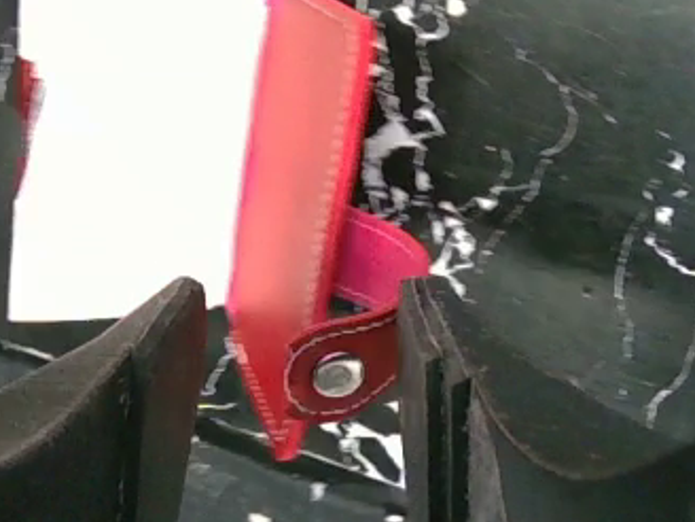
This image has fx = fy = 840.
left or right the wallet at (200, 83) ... Left.
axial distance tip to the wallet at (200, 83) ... 85mm.
